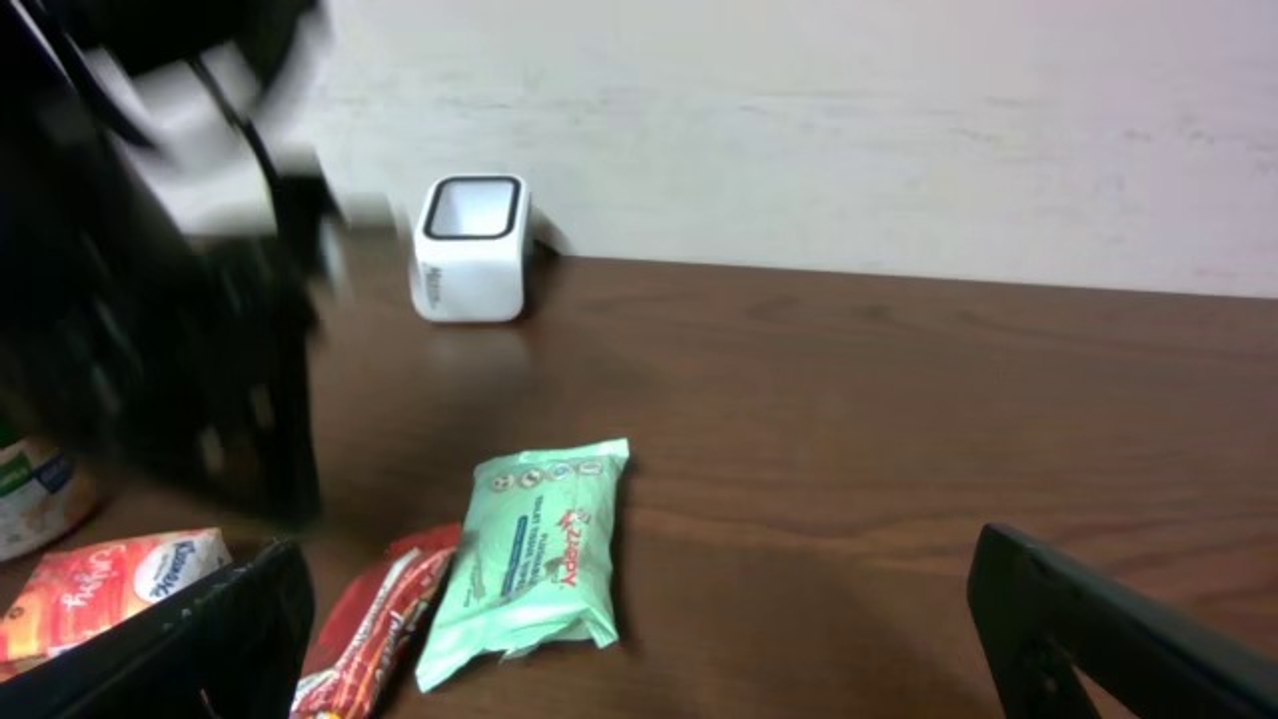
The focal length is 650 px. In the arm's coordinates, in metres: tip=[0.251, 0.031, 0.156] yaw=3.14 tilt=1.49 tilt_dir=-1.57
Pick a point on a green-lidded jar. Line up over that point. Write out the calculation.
Green-lidded jar: at (46, 488)
Going straight down, the gripper lands: below the image
Offset right in the image ≈ -0.292 m
Offset up in the image ≈ 0.175 m
Image right, in the arm's axes = (cos(yaw), sin(yaw)) = (cos(3.14), sin(3.14)) = (-1.000, 0.002)
Image up, in the arm's axes = (-sin(yaw), cos(yaw)) = (-0.002, -1.000)
Move = offset right × image right + offset up × image up = -0.292 × (-1.000, 0.002) + 0.175 × (-0.002, -1.000) = (0.292, -0.176) m
New position = tip + move = (0.251, 0.031) + (0.292, -0.176) = (0.543, -0.145) m
Length of the move = √(0.292² + (-0.176)²) = 0.341 m
Lined up before the move (within 0.02 m)? 0.341 ≥ 0.02, so no
